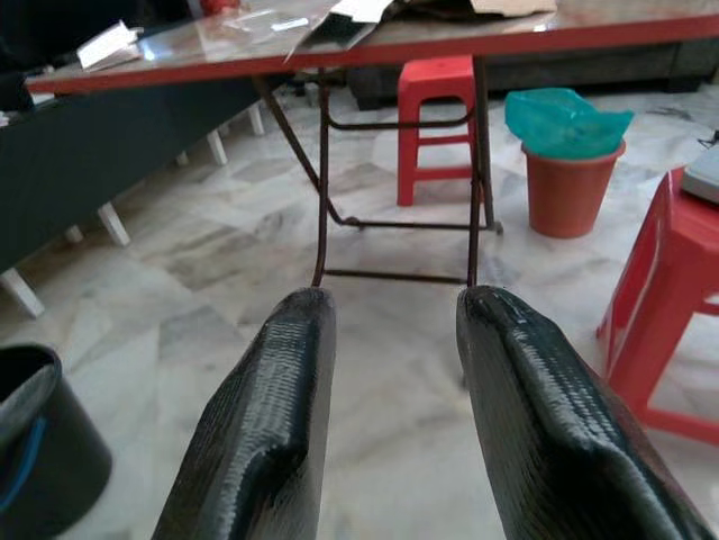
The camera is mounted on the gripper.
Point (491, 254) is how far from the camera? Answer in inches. 53
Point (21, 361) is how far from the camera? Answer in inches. 35
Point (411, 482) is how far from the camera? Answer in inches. 32
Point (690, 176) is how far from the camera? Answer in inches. 27
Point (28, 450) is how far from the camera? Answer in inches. 29
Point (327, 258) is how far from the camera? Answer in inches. 56
